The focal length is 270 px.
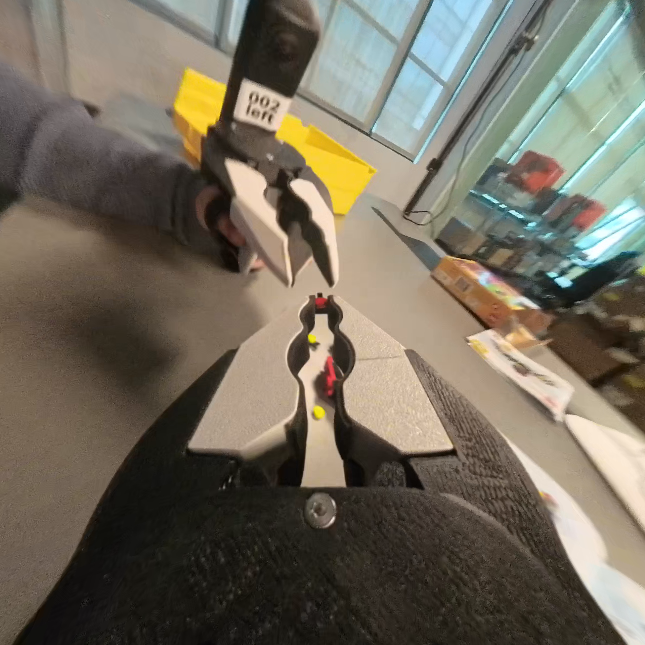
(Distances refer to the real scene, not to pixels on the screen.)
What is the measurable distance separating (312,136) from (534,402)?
649 mm

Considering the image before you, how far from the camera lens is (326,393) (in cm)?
21.0

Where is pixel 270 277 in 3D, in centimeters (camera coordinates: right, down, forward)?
(-5.7, -4.9, 29.8)

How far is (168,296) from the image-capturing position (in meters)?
0.22

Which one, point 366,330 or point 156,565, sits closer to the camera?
point 156,565

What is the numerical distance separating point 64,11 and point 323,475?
10.023 ft

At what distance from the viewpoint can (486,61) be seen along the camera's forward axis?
2.71 metres

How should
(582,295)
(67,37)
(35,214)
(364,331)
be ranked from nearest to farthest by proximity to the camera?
(364,331) → (35,214) → (67,37) → (582,295)

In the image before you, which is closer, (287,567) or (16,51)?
(287,567)

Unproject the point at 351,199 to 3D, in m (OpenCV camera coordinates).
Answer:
(0.060, -0.253, 0.557)

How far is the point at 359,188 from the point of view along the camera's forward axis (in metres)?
0.54

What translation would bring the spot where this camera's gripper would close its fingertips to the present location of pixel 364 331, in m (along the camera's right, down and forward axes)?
(0.017, 0.017, -0.048)

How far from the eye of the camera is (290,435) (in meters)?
0.07

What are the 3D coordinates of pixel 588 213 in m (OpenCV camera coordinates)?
(3.951, -1.613, 4.016)

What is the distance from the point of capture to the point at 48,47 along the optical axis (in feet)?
5.53

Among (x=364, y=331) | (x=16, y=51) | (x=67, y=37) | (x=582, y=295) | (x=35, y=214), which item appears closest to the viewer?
(x=364, y=331)

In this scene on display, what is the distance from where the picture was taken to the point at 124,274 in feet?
0.70

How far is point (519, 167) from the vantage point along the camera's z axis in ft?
10.63

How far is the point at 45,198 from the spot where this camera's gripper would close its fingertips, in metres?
0.28

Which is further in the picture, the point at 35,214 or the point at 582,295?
the point at 582,295

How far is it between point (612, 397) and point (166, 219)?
9.749 feet

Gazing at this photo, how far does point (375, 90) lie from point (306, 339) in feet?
11.30

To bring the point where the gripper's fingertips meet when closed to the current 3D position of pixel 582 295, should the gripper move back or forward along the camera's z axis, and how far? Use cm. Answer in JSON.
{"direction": "forward", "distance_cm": 300.5}

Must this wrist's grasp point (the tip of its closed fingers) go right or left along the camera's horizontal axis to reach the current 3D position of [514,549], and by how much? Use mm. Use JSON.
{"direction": "right", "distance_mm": 33}

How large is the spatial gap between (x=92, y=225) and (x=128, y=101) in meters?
0.46

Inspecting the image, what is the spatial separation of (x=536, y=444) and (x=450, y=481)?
0.31 metres

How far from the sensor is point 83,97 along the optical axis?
2.00m
